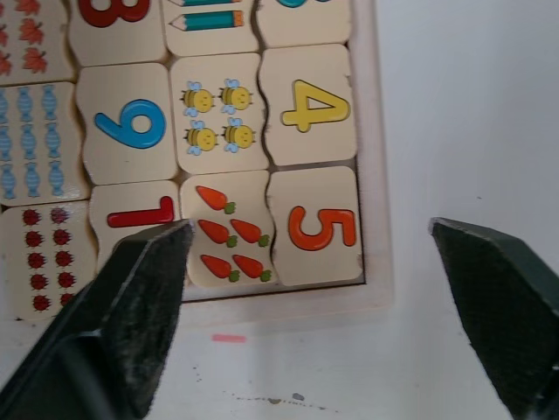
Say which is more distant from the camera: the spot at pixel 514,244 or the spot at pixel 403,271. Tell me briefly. That would be the spot at pixel 403,271.
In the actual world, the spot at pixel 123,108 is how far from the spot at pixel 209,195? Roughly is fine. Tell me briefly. Approximately 4 cm.
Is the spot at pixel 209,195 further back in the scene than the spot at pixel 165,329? Yes
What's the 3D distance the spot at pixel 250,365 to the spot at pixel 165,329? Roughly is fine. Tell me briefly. Estimated: 5 cm.
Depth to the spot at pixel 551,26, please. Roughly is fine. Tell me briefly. I'd say 11 cm.
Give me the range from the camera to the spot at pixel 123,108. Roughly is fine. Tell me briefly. Looks like 10 cm.
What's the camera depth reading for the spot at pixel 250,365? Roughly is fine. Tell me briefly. It's roughly 12 cm from the lens.
